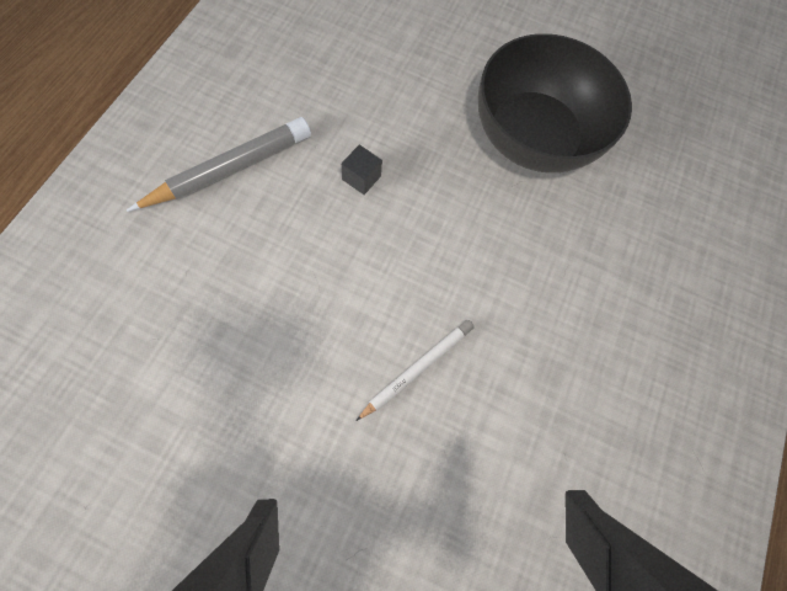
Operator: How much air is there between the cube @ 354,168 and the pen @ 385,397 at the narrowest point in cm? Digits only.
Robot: 12.5
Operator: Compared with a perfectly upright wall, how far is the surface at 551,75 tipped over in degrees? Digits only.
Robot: 36
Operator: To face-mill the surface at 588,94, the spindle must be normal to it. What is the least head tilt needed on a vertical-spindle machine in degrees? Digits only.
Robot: 58
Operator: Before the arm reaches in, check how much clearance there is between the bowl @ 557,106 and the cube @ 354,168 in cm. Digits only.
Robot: 8.2
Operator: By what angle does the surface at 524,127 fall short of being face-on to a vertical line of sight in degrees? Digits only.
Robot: 0
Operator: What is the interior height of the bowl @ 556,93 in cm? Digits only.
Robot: 4.0
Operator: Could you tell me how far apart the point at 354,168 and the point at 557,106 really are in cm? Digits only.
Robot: 18.8
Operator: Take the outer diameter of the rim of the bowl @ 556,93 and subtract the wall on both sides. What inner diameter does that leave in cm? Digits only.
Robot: 11.1
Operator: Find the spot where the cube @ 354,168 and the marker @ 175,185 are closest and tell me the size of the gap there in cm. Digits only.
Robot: 4.2
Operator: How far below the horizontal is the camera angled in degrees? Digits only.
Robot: 71
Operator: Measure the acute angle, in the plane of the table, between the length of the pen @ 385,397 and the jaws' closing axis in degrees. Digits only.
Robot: 38
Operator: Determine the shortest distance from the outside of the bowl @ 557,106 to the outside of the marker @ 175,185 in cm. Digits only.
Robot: 13.2
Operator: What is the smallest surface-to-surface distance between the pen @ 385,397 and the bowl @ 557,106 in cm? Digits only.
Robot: 12.5
